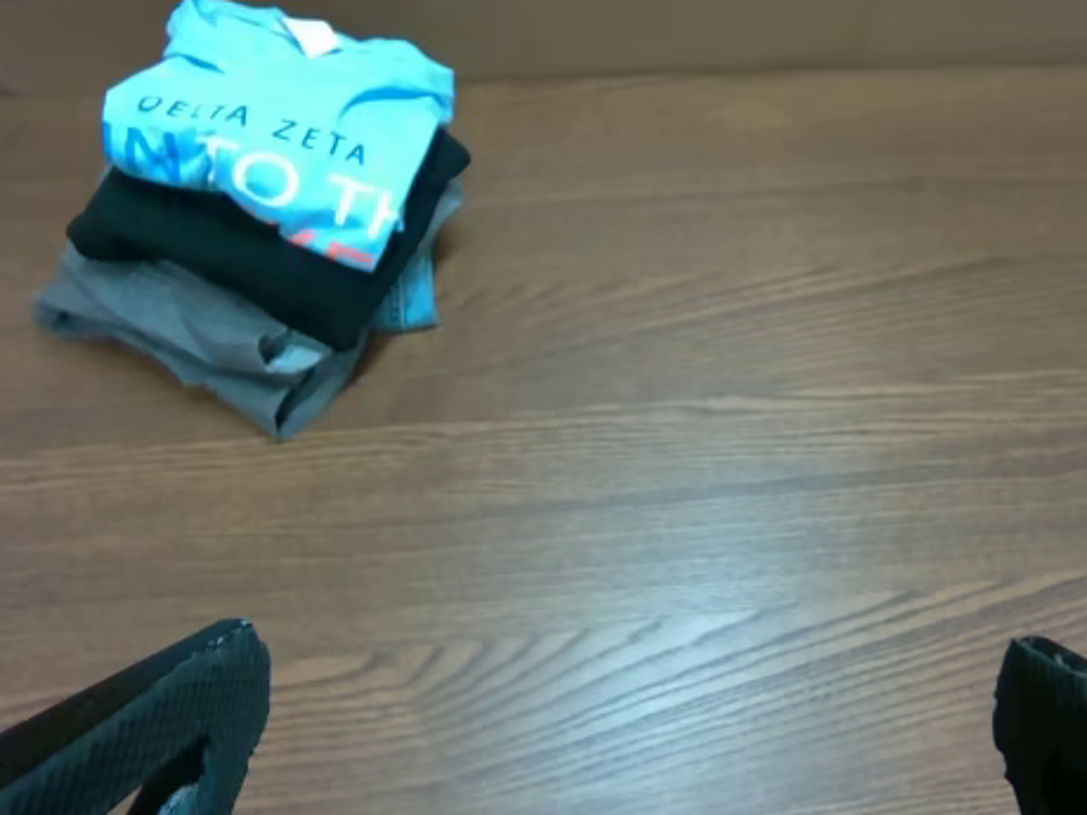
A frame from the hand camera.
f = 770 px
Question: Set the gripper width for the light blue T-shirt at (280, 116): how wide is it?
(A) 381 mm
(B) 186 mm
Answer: (B)

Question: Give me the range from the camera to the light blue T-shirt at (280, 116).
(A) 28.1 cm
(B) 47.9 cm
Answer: (B)

